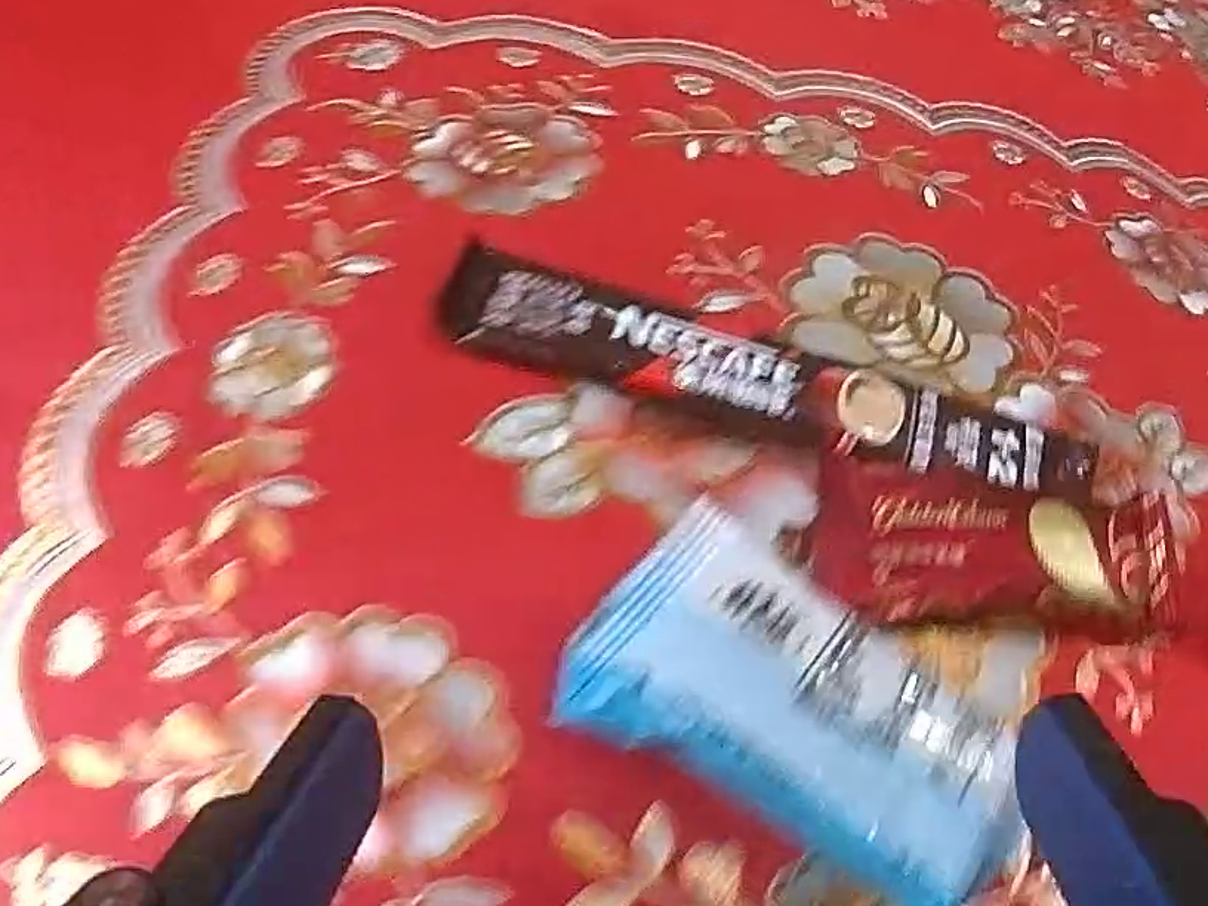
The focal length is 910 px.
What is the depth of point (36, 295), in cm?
17.3
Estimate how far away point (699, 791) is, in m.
0.147
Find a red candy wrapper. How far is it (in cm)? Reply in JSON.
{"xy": [902, 549], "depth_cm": 16.7}
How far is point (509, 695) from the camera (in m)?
0.150
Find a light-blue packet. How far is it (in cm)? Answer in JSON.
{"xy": [712, 656], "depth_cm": 13.9}
